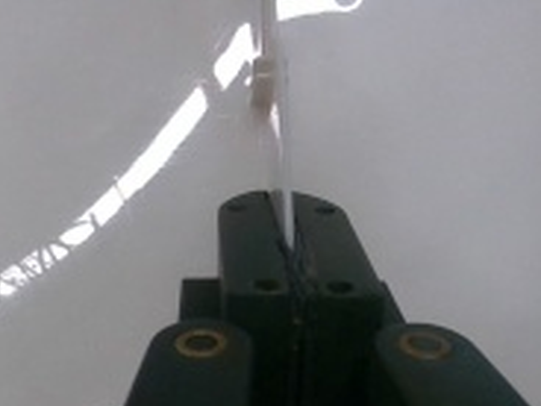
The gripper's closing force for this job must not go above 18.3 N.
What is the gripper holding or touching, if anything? It appears to be gripping a thin, clear or pale strip-like object between its jaws.
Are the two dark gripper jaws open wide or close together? The two jaws are close together, nearly shut.
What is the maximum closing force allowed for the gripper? 18.3 N
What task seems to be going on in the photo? Gripping a thin object
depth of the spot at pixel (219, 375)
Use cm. 7.3 cm.
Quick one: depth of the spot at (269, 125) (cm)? 18.3 cm.
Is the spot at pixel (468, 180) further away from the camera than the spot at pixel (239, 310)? Yes.
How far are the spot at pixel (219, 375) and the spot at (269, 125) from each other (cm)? 11.7 cm.
